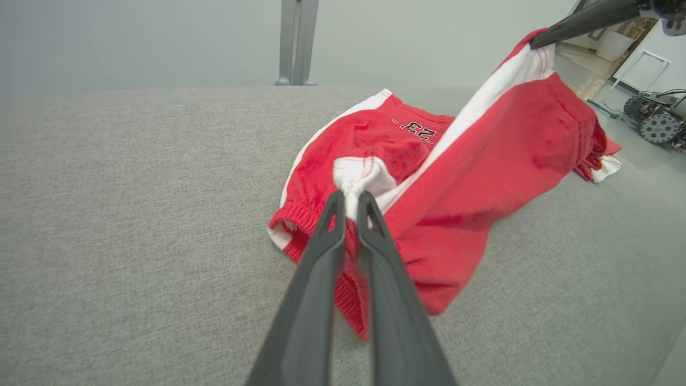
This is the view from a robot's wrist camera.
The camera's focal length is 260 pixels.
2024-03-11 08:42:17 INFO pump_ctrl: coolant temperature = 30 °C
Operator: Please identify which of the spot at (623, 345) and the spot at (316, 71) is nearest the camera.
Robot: Between the spot at (316, 71) and the spot at (623, 345), the nearer to the camera turns out to be the spot at (623, 345).
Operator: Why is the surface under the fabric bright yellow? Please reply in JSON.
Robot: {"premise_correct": false, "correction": "The surface under the fabric is grey, not bright yellow."}
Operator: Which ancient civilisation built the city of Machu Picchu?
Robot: Machu Picchu was built by the Inca civilisation in the 15th century.
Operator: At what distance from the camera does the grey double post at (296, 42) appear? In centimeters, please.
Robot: The distance between the lens and the grey double post at (296, 42) is 63.1 cm.
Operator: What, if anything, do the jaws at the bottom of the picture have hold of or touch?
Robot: A white part of the garment
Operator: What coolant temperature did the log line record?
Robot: The log recorded a coolant temperature of 30 °C.
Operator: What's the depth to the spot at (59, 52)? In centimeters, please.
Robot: The estimated depth of the spot at (59, 52) from the camera is 46.0 cm.
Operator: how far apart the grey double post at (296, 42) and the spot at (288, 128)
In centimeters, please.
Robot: From the grey double post at (296, 42) to the spot at (288, 128) it is 44.0 cm.
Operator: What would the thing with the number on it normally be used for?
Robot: Wearing as clothing
